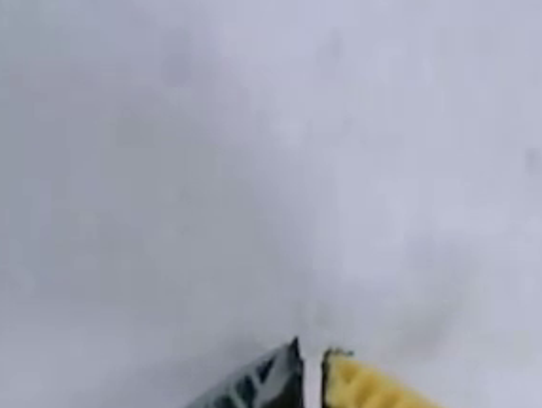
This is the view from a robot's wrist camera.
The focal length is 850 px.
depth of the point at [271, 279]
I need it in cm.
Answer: 13.3 cm
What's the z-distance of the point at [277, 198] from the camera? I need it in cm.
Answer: 13.1 cm
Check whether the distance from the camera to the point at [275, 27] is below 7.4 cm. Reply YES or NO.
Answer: NO
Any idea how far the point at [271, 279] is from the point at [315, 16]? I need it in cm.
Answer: 4.0 cm
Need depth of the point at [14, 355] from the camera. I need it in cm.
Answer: 14.2 cm
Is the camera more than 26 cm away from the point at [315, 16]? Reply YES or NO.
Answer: NO
